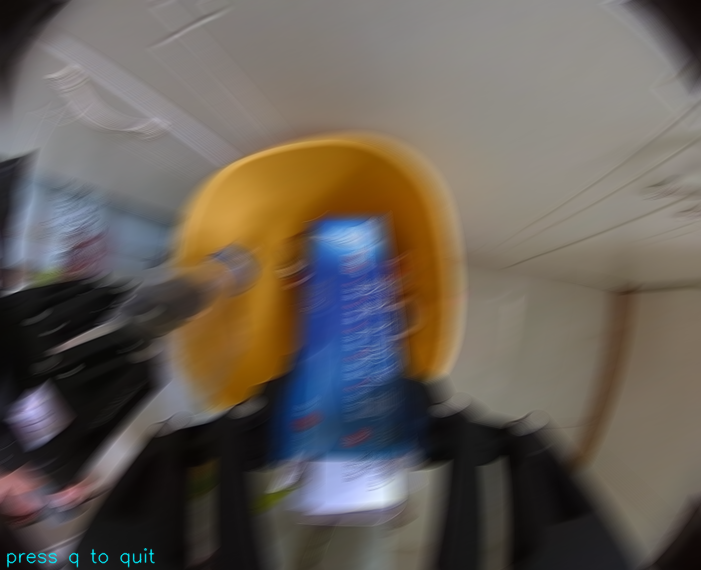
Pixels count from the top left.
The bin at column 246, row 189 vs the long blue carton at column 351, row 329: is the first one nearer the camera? no
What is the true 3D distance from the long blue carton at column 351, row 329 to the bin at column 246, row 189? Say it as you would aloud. eighteen centimetres
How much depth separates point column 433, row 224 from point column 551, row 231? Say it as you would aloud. ten centimetres
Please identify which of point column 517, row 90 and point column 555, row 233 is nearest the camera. point column 517, row 90
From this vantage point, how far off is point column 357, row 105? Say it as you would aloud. fourteen centimetres
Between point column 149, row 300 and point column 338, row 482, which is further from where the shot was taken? point column 149, row 300
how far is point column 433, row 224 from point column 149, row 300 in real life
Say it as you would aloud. seventeen centimetres
